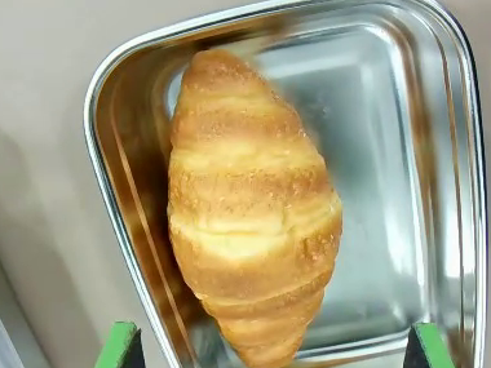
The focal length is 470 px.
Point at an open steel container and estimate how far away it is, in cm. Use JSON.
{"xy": [428, 142], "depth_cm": 18.7}
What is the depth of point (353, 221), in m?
0.217
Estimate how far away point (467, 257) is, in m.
0.171
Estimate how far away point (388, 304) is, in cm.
23.0
